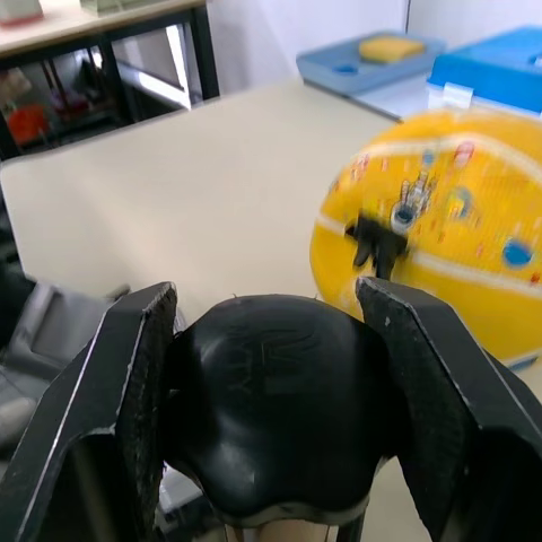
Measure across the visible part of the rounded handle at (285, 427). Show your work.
Actual size ≈ 4.0 cm
Edge pixels: (285, 295), (285, 518)
Size in pixels = 518 − 295 = 223 px
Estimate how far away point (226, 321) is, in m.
0.084
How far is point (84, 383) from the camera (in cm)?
6.3
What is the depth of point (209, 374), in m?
0.075
